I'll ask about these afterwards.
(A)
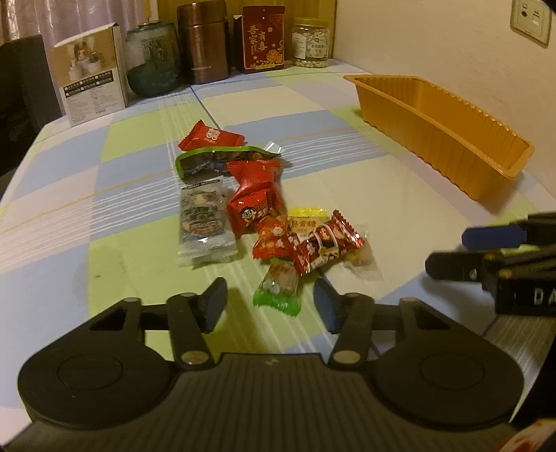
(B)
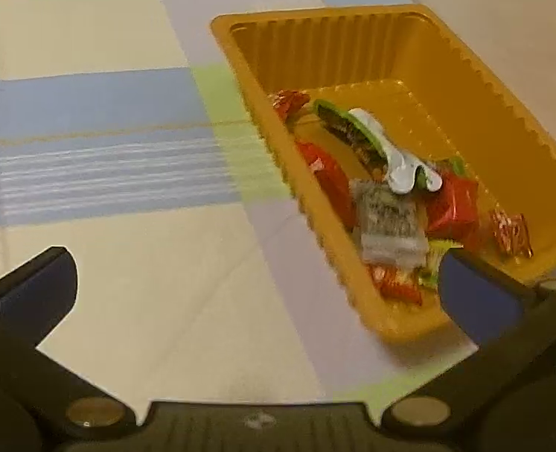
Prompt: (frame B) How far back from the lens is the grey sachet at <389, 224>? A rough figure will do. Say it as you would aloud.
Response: thirty-four centimetres

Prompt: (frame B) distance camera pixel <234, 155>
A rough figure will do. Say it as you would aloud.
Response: forty centimetres

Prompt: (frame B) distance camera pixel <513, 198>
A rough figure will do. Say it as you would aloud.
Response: forty-one centimetres

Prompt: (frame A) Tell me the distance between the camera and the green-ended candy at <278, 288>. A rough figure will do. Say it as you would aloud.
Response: sixteen centimetres

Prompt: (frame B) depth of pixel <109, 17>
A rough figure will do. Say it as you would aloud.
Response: forty-eight centimetres

